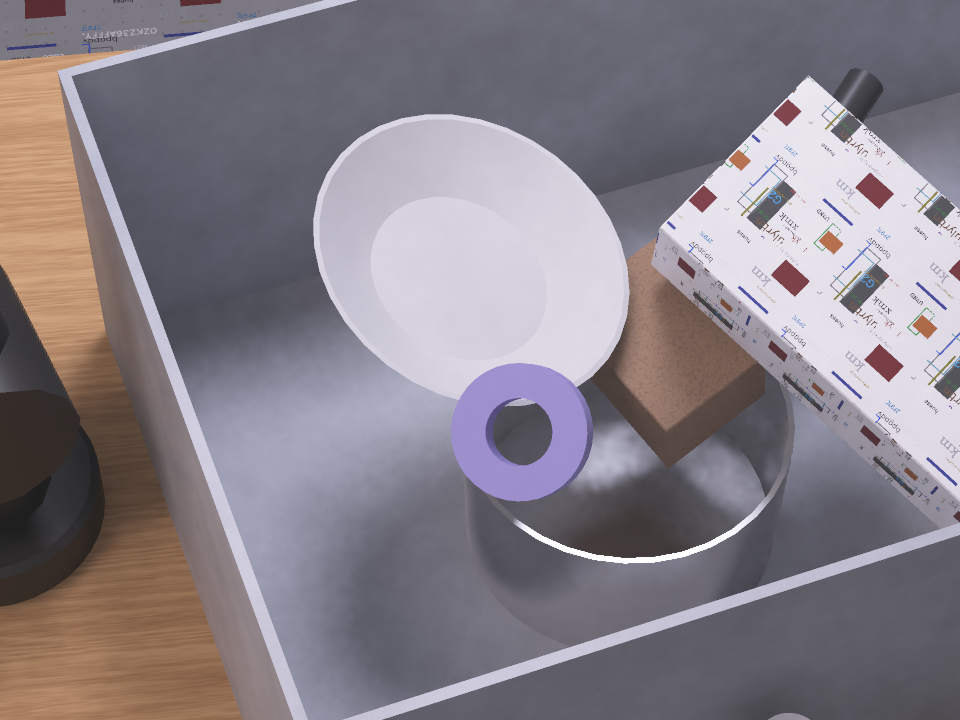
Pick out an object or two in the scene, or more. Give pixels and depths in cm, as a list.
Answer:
- plate [469,254]: 140.0 cm

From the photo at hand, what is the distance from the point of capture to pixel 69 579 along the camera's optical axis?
1474 mm

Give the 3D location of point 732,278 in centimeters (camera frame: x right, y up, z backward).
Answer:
(12.0, 3.9, -132.3)

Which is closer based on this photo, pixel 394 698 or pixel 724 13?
pixel 394 698

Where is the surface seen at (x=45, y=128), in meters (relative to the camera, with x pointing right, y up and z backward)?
(-0.258, 0.138, -1.655)

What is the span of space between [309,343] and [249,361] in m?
0.035

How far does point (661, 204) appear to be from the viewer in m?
1.617

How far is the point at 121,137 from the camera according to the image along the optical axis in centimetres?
143.6

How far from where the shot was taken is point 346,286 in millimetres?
1349

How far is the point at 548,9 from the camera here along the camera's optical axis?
1.475 metres

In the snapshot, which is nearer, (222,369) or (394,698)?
(394,698)

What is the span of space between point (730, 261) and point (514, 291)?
0.127 meters

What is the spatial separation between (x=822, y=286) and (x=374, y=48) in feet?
0.929

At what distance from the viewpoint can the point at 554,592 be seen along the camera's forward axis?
1407 millimetres

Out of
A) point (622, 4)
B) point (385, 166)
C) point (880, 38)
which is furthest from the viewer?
point (880, 38)

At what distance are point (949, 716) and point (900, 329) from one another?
0.676 ft

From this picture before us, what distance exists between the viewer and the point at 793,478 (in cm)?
150.7

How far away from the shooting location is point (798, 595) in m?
1.223
